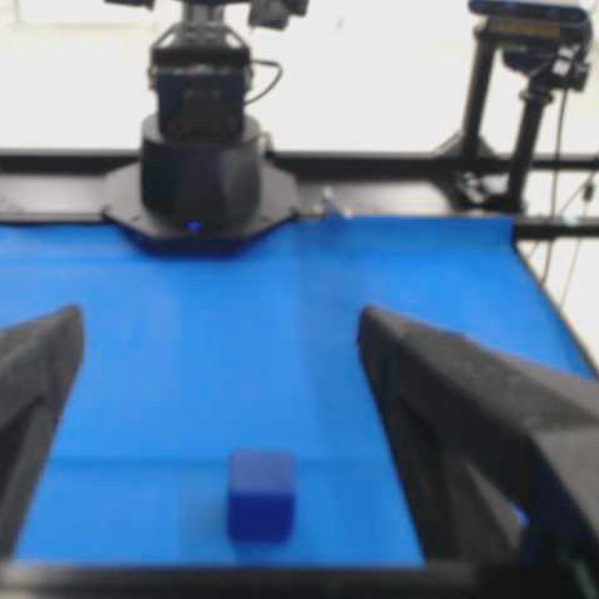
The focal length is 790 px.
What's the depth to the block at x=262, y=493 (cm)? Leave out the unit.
45.7

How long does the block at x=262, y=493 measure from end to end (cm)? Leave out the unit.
5.4

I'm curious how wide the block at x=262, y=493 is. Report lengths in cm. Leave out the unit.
3.8

